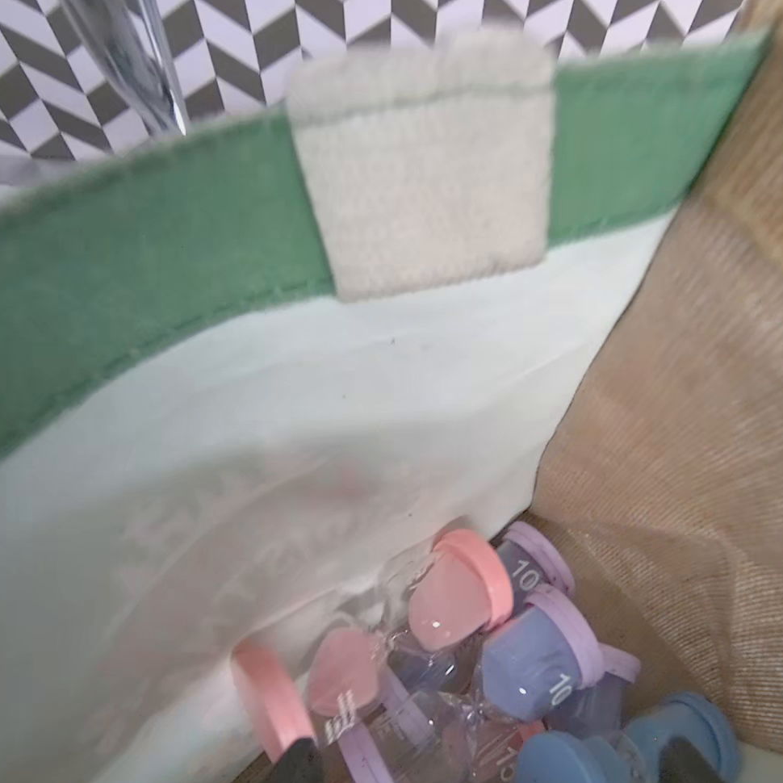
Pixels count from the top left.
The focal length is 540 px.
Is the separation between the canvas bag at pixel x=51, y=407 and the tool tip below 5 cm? nope
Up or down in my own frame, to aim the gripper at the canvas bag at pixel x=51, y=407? up
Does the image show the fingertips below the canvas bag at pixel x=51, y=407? yep
